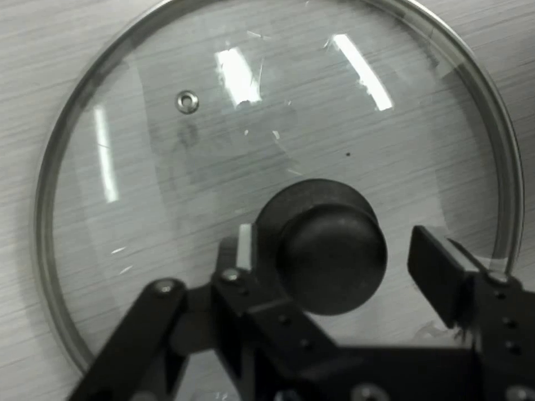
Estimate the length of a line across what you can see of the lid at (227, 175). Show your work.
Physical size: about 24.9 cm
Edges: (37, 192), (517, 151)
Size in the image = sqrt((517 - 37)^2 + (192 - 151)^2) = 482 px
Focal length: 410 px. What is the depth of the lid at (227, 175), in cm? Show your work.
Depth = focal length * physical size / size in the image = 410 * 24.9 / 482 = 21.2 cm
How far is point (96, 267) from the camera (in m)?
0.205
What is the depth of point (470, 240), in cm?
23.8
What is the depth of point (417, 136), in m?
0.221
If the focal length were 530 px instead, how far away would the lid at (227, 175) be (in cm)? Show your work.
Depth = focal length * physical size / size in the image = 530 * 24.9 / 482 = 27.4 cm
